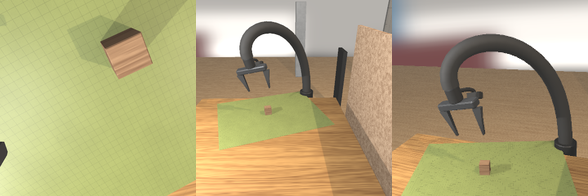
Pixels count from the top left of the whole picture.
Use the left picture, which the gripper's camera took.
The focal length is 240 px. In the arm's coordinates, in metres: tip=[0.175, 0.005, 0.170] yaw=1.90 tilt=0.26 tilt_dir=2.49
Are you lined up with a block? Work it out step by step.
Block: at (126, 52)
Where the gripper would land: (90, 68)
Offset right in the image ≈ 0.030 m
Offset up in the image ≈ 0.023 m
Image right, in the arm's axes = (cos(yaw), sin(yaw)) = (cos(1.90), sin(1.90)) = (-0.323, 0.946)
Image up, in the arm's axes = (-sin(yaw), cos(yaw)) = (-0.946, -0.323)
Move = offset right × image right + offset up × image up = 0.030 × (-0.323, 0.946) + 0.023 × (-0.946, -0.323) = (-0.031, 0.021) m
New position = tip + move = (0.175, 0.005) + (-0.031, 0.021) = (0.144, 0.026) m
Distance to move = √((-0.031)² + 0.021²) = 0.037 m
Lined up (within 0.02 m)? 0.037 ≥ 0.02, so no
